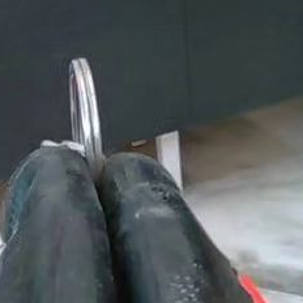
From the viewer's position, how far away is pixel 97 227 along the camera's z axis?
6.6 cm

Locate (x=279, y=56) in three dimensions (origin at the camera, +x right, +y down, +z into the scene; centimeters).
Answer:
(21.4, -16.0, 95.9)

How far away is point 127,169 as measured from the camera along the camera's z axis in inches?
3.24

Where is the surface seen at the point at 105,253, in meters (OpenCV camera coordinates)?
(-0.006, 0.012, 0.063)

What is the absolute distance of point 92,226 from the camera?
0.215 feet

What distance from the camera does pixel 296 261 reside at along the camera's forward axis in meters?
0.951

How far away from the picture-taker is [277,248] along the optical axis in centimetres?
98.4

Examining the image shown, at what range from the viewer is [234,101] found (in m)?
0.970

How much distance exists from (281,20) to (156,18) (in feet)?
0.712

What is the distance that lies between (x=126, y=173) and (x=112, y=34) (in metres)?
0.787

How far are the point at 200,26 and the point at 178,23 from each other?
39 mm

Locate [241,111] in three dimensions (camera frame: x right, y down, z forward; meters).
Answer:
(0.155, -0.070, 0.985)

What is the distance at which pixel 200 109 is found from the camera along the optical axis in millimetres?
954

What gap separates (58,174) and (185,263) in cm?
2.3

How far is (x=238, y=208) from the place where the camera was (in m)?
1.095

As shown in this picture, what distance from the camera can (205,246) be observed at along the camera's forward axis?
67mm
